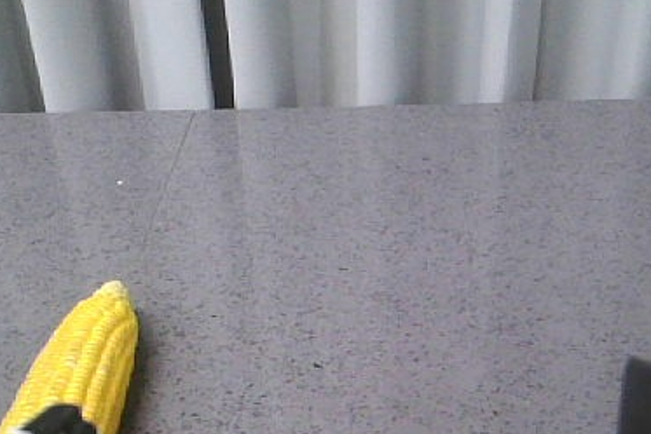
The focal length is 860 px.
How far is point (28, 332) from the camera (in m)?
0.505
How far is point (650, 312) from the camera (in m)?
0.509
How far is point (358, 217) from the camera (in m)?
0.612
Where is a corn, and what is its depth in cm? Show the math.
Location: (82, 370)
Edges: (37, 359), (126, 389)
Size in the image = sqrt((126 - 37)^2 + (389 - 359)^2) = 94 px
Real size: about 4.5 cm
Distance = focal length * real size / size in the image = 860 * 4.5 / 94 = 41.2 cm
